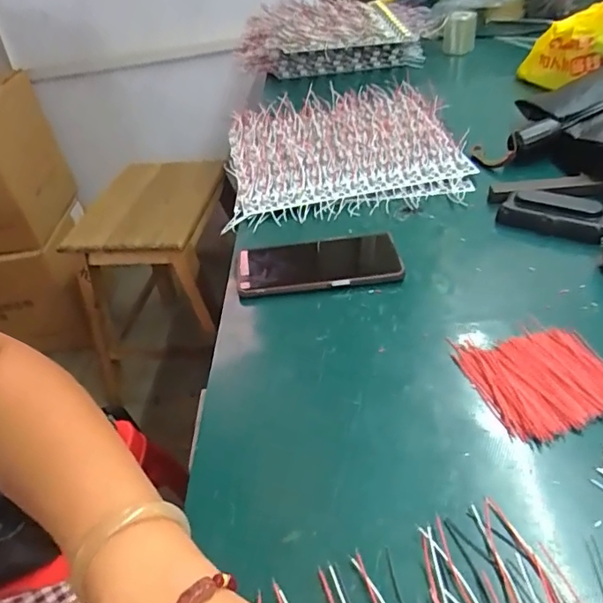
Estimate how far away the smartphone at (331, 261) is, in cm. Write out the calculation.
Edge pixels: (236, 276), (399, 257)
Actual size across the view ~ 16.6 cm
Apparent size = sqrt((399 - 236)**2 + (276 - 257)**2) = 164 px
Focal length ~ 510 px
Depth = focal length * actual size / apparent size = 510 * 16.6 / 164 = 51.6 cm
